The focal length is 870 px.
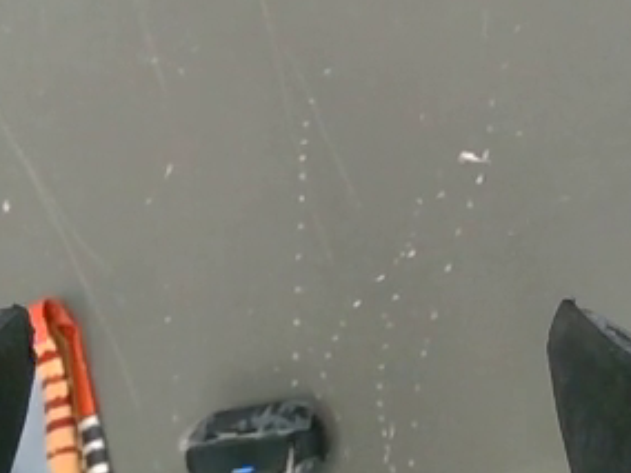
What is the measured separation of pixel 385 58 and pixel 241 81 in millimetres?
79

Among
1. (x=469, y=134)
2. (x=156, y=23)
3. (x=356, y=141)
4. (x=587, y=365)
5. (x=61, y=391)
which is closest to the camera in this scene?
(x=587, y=365)

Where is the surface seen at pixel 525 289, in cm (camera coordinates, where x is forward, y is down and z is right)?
(35.8, 2.2, 8.6)

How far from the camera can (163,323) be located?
17.09 inches

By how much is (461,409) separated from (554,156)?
0.367 feet

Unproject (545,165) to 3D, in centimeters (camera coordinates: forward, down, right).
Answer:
(36.4, -3.0, 9.6)

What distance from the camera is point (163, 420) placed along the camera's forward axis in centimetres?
42.3

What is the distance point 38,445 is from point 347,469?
168 mm

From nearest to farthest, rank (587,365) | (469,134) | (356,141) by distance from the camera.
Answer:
(587,365) < (469,134) < (356,141)

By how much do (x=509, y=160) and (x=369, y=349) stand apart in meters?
0.101

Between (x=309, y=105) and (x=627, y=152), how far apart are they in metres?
0.150

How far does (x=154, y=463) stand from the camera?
42.0 cm

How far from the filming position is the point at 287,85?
16.90 inches

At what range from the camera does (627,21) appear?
0.360 m

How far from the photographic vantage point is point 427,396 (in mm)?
367

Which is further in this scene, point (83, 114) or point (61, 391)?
point (83, 114)

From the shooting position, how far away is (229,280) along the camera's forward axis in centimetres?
42.2

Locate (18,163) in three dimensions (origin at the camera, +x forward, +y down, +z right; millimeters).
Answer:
(501, -42, -171)

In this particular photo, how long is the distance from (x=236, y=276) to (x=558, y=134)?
0.535 feet

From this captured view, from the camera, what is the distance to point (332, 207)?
1.328 ft

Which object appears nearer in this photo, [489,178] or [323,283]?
[489,178]

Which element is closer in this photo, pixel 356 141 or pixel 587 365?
pixel 587 365

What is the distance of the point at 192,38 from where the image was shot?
462 millimetres
